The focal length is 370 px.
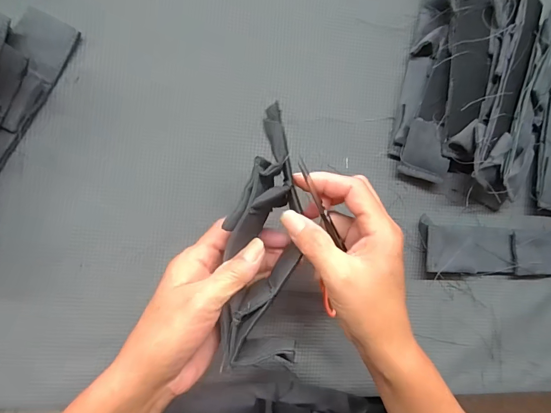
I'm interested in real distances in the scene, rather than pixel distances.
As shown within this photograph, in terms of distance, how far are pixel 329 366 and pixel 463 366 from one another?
0.146 m

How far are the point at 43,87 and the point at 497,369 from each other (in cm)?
50.1

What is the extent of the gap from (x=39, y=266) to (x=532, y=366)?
50.6cm

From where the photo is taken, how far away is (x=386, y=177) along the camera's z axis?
0.365 meters

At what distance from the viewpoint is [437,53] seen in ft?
1.182

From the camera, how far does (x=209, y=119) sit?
1.674 ft

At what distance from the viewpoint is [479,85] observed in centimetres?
34.5

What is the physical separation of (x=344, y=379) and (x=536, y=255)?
236 millimetres

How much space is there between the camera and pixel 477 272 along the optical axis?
34.2cm

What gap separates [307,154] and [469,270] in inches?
7.65

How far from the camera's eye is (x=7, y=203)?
0.351 metres

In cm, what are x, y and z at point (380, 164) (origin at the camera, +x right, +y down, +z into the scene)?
(10.7, -4.2, 36.5)

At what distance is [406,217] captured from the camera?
0.363m

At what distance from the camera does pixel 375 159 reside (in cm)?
36.5

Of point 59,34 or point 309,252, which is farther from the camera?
point 59,34

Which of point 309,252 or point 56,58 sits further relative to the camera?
point 56,58

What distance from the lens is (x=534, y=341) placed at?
363 millimetres

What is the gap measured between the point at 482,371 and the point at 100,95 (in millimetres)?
504

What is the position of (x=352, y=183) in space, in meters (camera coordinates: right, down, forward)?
(0.051, -0.014, 0.236)

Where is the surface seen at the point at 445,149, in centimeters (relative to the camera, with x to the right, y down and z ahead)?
(16.3, -5.4, 33.9)
